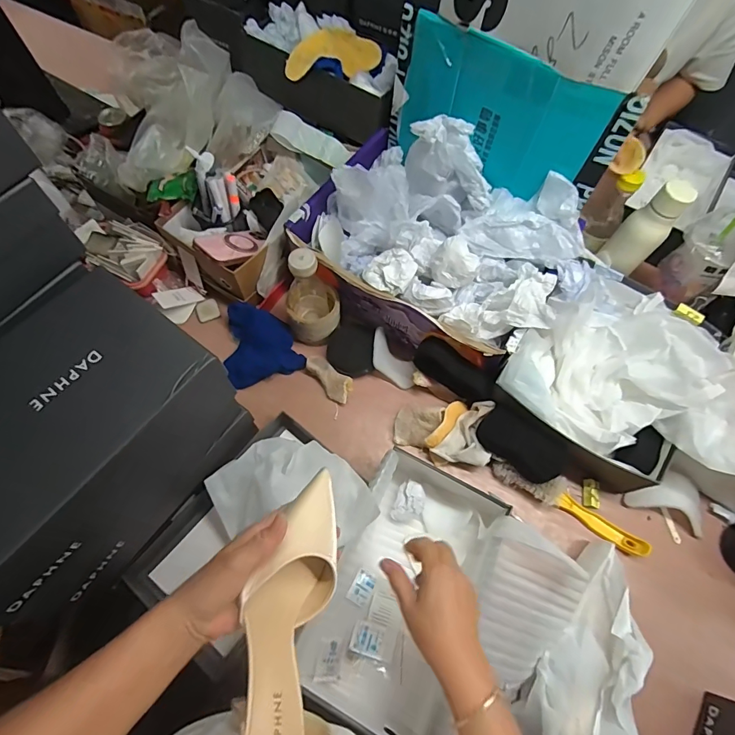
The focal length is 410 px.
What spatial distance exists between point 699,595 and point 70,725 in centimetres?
74.9

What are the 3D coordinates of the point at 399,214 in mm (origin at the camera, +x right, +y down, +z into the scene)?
(51, -243, 658)

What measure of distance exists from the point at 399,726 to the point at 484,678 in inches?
8.83

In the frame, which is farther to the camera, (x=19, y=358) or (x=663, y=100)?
(x=663, y=100)

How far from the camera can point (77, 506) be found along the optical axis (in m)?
0.368

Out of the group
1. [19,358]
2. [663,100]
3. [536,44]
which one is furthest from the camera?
[663,100]

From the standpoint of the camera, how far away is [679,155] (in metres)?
0.874

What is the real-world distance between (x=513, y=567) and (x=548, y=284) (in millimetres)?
380

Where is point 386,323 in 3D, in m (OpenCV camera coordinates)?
(0.033, -0.075, 0.699)

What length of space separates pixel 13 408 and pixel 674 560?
846mm

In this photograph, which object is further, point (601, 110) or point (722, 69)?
point (722, 69)

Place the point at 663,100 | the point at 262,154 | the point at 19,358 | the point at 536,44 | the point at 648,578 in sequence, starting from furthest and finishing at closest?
the point at 663,100 → the point at 262,154 → the point at 648,578 → the point at 536,44 → the point at 19,358

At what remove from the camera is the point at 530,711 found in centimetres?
46.3

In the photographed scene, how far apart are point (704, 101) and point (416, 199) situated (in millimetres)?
1888

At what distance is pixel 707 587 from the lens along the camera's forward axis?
59.4 cm

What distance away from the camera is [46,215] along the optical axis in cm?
41.1

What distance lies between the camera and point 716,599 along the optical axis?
1.934 ft

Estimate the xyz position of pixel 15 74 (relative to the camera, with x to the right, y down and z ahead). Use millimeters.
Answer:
(-702, -585, 825)

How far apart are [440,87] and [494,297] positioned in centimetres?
33.8

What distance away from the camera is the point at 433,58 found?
2.040 feet

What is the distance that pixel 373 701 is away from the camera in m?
0.519

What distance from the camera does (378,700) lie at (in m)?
0.519
